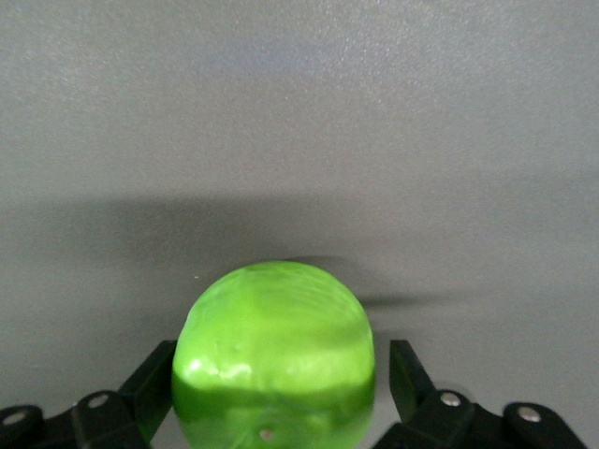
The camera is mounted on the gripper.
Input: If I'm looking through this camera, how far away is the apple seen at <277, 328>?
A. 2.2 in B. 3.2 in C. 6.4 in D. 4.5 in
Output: D
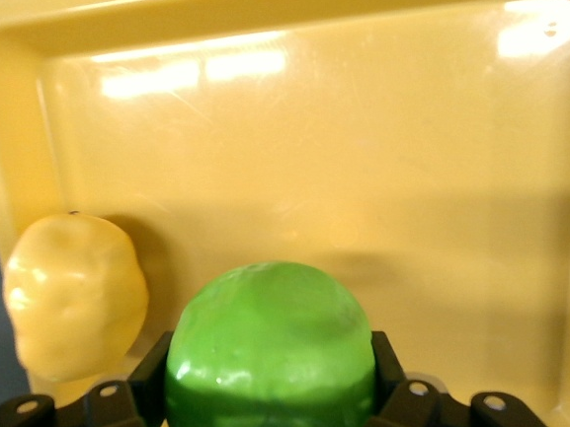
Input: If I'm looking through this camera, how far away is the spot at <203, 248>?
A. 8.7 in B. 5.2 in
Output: A
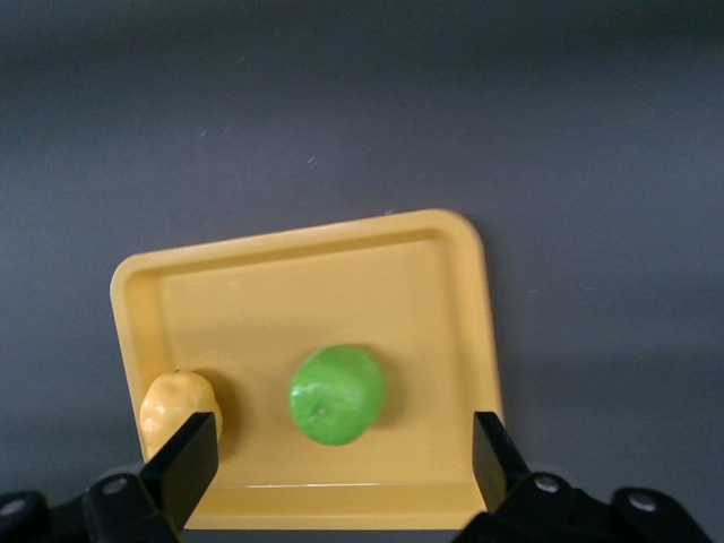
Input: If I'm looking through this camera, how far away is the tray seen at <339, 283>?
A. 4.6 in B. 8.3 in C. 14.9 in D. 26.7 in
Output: C
